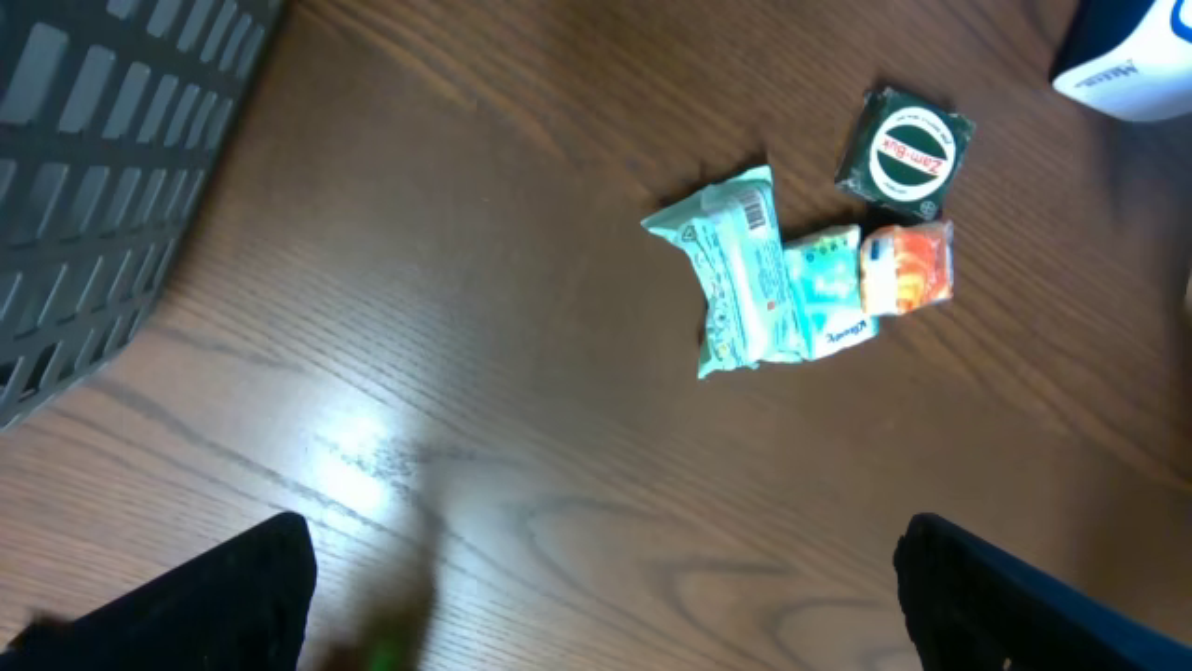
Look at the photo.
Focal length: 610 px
What's the minimum gripper opening that fits around the snack bag @ (907, 280)? Give it in inches. Leave out the unit.
=> 2.2
Please report the distance between the lens and the teal packet @ (717, 224). Give it in inches. Leave out the unit.
=> 13.6
Is it the grey slotted basket @ (125, 71) or the snack bag @ (907, 280) that's closer to the camera?
=> grey slotted basket
Based on this photo, what's the distance between the teal packet @ (717, 224) and the grey slotted basket @ (125, 71)? Give it in inches. Leave out the unit.
=> 10.6
